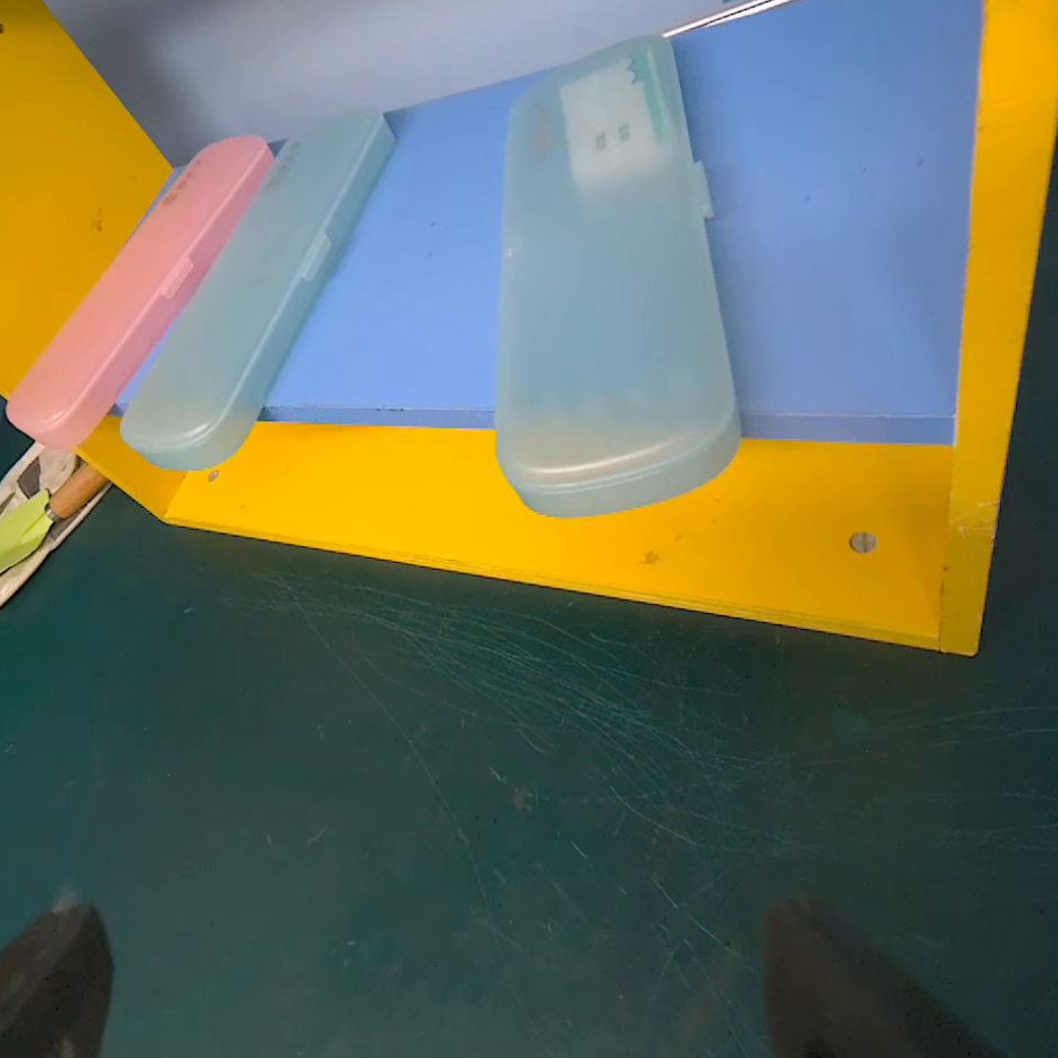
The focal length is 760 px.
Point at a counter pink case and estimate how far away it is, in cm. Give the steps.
Pixel: (116, 326)
Endpoints: (33, 438), (261, 139)
Apparent size = √((261 - 33)² + (438 - 139)²) = 376 px
True size ≈ 21.6 cm
Distance from the camera = focal length · true size / apparent size = 760 · 21.6 / 376 = 43.7 cm
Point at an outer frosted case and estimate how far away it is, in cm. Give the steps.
Pixel: (615, 374)
Endpoints: (501, 292), (711, 264)
Apparent size = √((711 - 501)² + (292 - 264)²) = 212 px
True size ≈ 7.5 cm
Distance from the camera = focal length · true size / apparent size = 760 · 7.5 / 212 = 26.9 cm
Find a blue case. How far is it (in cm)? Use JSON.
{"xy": [223, 354], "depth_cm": 36.1}
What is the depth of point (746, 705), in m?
0.33
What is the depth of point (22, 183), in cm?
47.1
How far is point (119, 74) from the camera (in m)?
0.62
